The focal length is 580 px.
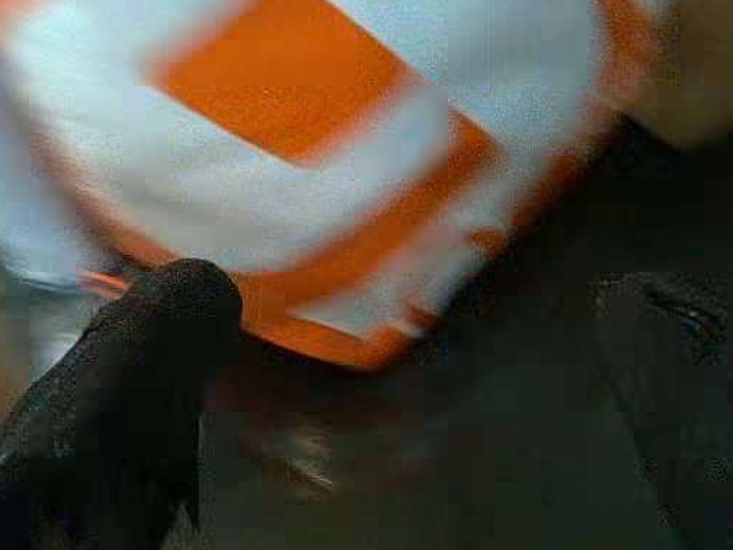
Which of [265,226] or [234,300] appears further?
[265,226]

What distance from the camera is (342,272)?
0.742 ft

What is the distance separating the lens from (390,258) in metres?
0.23

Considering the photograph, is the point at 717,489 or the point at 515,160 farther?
the point at 515,160

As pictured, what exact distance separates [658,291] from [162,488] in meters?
0.07

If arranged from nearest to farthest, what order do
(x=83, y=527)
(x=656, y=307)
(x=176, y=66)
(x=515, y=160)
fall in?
(x=83, y=527)
(x=656, y=307)
(x=176, y=66)
(x=515, y=160)

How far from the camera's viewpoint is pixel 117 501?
0.06 metres

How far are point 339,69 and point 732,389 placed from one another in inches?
5.37

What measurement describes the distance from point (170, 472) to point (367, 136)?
136mm

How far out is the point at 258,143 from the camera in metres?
0.18

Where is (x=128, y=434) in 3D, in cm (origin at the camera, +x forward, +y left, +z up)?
(6.3, 2.6, -1.7)

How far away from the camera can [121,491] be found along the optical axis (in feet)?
0.20

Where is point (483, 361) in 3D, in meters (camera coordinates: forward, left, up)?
(0.295, -0.059, -0.043)

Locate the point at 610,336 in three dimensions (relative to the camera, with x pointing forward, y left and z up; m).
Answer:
(0.095, -0.039, -0.010)

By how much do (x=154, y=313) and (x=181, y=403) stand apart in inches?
0.48

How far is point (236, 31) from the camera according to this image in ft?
0.53

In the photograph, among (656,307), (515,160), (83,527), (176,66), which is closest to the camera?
(83,527)

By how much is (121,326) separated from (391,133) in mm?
134

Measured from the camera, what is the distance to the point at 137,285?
0.08 metres

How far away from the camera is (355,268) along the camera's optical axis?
226 millimetres

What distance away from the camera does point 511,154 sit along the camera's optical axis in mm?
218

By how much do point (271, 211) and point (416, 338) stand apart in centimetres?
13.2
